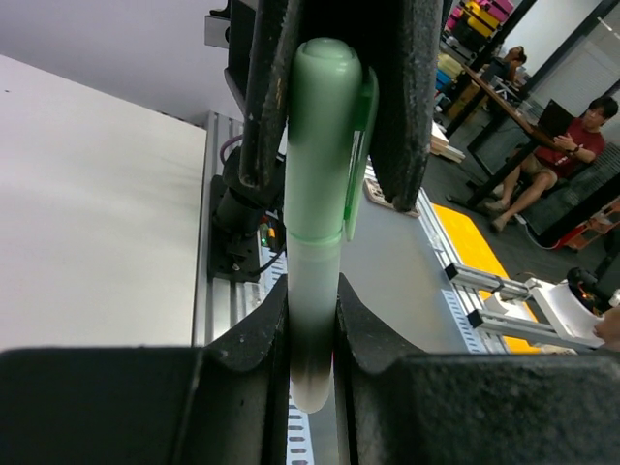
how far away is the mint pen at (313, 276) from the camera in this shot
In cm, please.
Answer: 10.1
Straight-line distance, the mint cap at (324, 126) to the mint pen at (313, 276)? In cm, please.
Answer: 4.1
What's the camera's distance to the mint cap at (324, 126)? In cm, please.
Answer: 7.6
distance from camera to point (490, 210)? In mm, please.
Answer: 3572
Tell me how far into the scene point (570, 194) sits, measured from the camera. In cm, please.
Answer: 382.4
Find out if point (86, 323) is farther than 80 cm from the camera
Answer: No
